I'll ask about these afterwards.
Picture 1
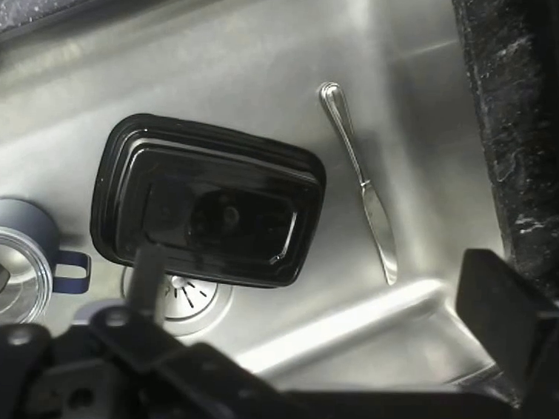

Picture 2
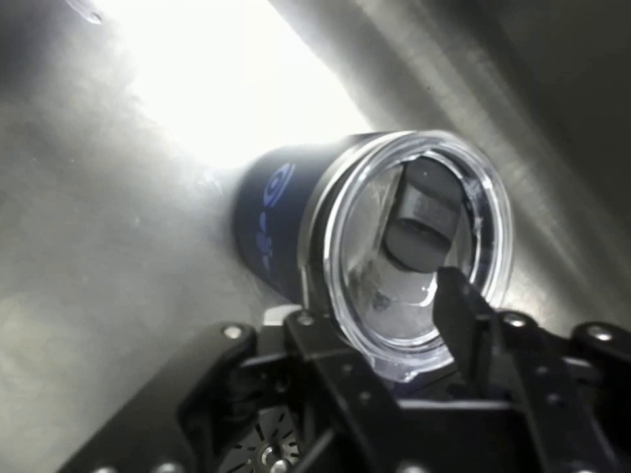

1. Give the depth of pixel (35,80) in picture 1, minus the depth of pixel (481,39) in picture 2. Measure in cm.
17.0cm.
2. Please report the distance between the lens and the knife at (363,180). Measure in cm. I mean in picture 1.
56.7cm.
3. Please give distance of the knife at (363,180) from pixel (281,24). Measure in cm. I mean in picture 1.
17.6cm.
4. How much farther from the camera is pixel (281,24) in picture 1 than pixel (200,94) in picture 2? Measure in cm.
26.2cm.
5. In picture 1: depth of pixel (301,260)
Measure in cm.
51.9cm.
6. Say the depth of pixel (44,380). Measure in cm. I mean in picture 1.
9.8cm.
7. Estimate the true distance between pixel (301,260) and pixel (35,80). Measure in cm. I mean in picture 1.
29.0cm.
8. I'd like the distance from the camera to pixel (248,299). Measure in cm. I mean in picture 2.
26.4cm.
